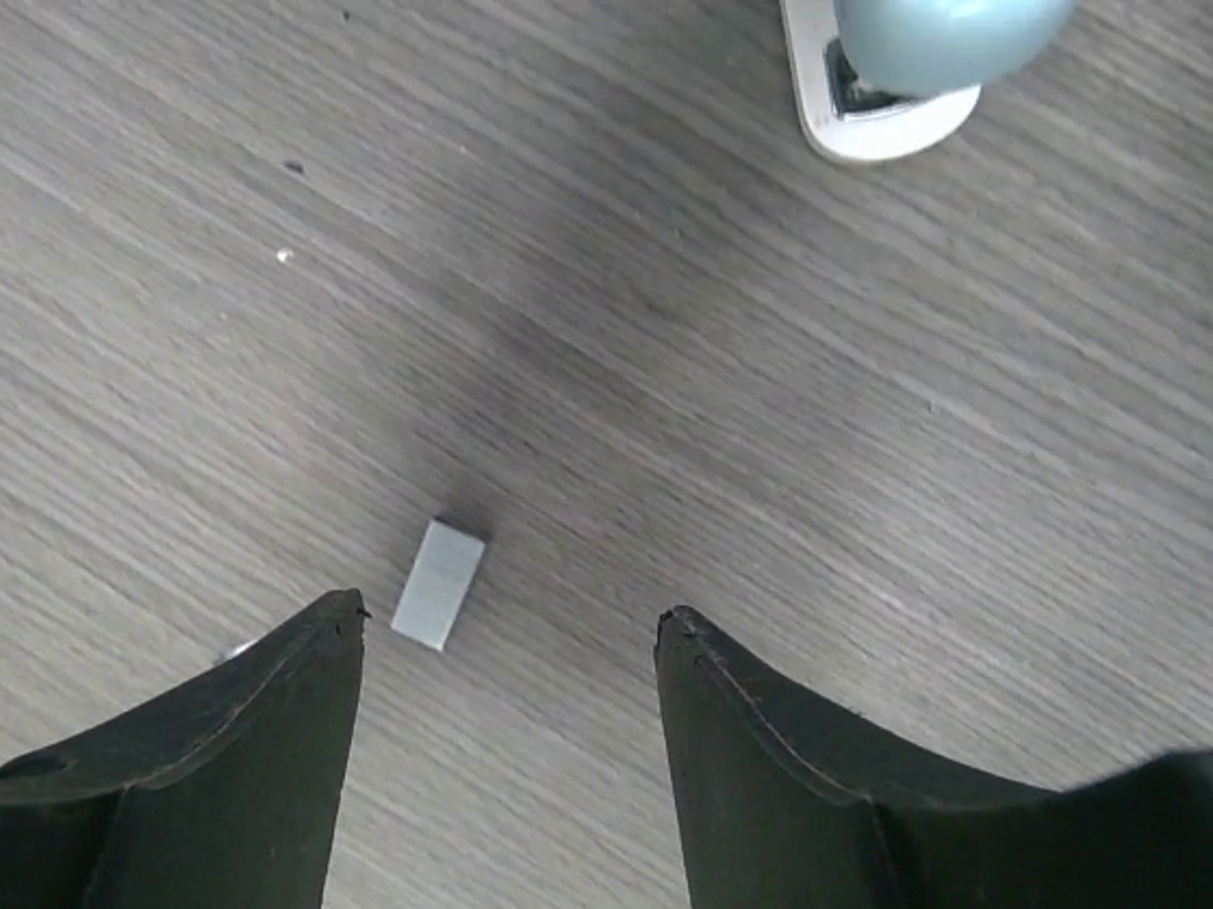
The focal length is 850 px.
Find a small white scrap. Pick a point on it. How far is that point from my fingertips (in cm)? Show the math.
Where the fingertips would meet: at (505, 622), depth ≈ 14.9 cm
Small white scrap: at (448, 558), depth ≈ 17.7 cm
Ahead = object depth - fingertip depth = 17.7 - 14.9 = 2.8 cm
Right of the fingertips ≈ -1.3 cm
Down from the fingertips ≈ -1.0 cm
Total distance = √(ahead² + right² + down²) = √(2.8² + (-1.3)² + (-1.0)²) = 3.2 cm
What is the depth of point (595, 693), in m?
0.18
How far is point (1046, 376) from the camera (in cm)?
15.5
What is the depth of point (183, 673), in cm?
19.7
